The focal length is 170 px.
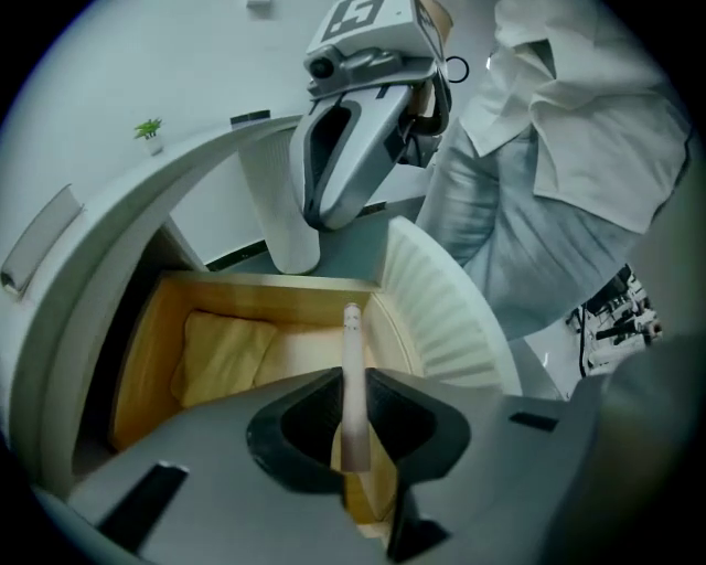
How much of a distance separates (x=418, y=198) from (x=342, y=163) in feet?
5.050

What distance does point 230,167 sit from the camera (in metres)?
0.594

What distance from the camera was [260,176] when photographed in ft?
1.557

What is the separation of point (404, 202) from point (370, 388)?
146.6cm

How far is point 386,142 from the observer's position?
0.083 m

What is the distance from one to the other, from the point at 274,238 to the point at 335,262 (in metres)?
0.378

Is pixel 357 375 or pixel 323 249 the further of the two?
pixel 323 249

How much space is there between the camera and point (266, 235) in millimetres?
704

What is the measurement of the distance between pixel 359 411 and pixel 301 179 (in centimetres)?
16.6

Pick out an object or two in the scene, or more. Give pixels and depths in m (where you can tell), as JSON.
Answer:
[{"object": "open wooden drawer", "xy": [265, 290]}, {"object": "yellowish cloth", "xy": [220, 351]}, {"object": "slim pale-pink stick", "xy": [351, 375], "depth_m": 0.107}]

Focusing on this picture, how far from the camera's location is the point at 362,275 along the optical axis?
0.916 meters

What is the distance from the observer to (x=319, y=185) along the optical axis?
9.8cm

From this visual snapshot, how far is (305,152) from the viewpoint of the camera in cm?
10.8

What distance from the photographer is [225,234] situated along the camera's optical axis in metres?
0.838

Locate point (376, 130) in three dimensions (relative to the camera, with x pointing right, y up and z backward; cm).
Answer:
(1.5, 9.1, -7.7)

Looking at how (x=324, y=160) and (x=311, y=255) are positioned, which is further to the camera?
(x=311, y=255)

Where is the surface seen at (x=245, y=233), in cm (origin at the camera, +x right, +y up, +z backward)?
(-65.2, 31.5, -89.8)

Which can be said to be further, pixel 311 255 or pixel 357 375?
pixel 311 255
